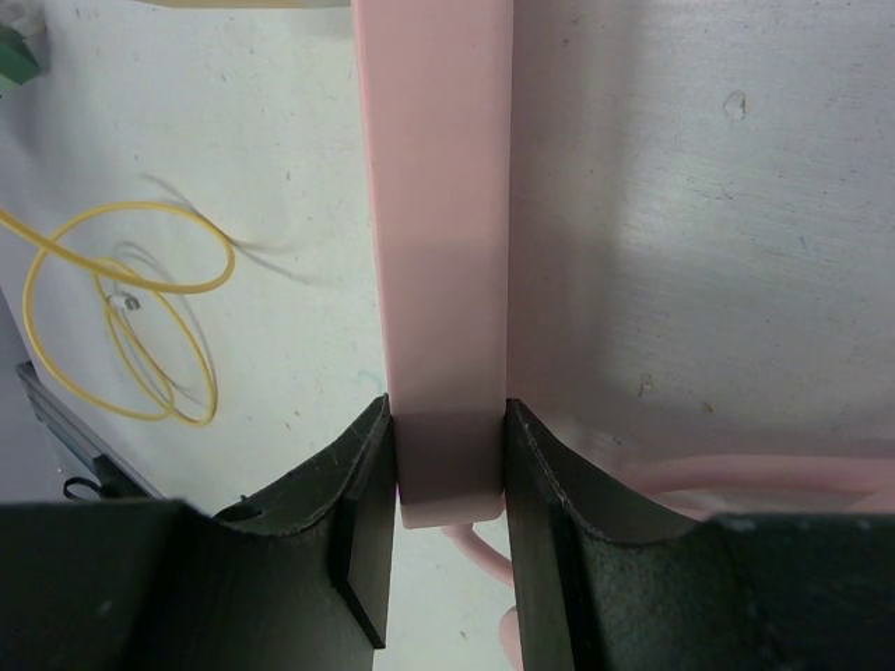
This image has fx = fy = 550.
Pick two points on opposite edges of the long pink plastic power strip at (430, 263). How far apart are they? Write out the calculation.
Actual size ≈ 2.6 cm
Edge pixels: (378, 263), (506, 263)
Apparent size = 506 - 378 = 128 px
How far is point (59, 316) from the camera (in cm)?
42.9
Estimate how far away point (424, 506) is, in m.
0.076
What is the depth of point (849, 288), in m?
0.098
